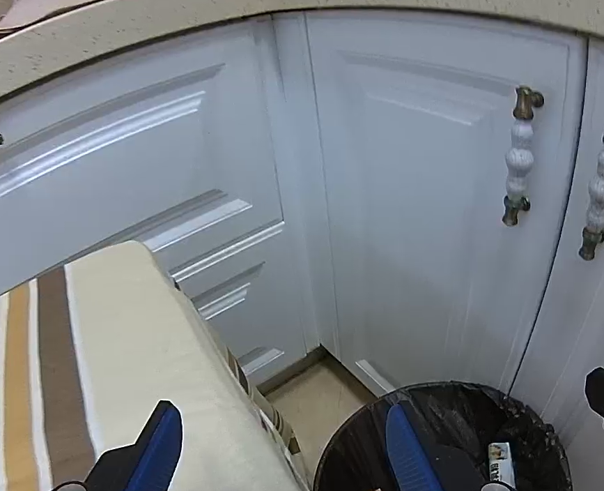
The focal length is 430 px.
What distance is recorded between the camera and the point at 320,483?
0.384 metres

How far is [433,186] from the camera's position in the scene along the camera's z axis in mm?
433

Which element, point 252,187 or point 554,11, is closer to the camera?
point 554,11

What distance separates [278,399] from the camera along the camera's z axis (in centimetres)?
87.4

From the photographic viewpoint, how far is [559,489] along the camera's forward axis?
1.110 ft

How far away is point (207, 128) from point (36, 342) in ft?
1.177

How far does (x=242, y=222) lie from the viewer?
635mm

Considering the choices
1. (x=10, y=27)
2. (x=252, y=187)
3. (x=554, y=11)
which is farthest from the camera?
(x=252, y=187)

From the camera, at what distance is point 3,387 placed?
0.229 m

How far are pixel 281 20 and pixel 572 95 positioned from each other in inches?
15.10

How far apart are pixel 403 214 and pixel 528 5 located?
11.60 inches

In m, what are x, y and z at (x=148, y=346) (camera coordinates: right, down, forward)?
(-0.095, 0.061, 0.250)

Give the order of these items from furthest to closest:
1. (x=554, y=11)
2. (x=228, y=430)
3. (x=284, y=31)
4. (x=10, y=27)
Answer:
(x=284, y=31) > (x=10, y=27) > (x=554, y=11) > (x=228, y=430)

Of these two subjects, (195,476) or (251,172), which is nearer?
(195,476)

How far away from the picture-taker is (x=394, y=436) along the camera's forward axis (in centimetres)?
10.5

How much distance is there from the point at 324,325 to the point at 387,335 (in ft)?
0.635

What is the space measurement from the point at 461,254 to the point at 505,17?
25.0cm

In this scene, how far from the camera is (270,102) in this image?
22.73 inches

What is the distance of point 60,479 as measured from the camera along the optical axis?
0.561 ft

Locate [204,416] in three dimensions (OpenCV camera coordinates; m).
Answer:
(-0.049, 0.086, 0.201)

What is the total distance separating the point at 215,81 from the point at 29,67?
234 millimetres

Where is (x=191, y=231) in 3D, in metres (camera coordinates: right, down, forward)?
(-0.153, -0.022, 0.589)

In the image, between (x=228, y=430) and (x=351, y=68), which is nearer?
(x=228, y=430)
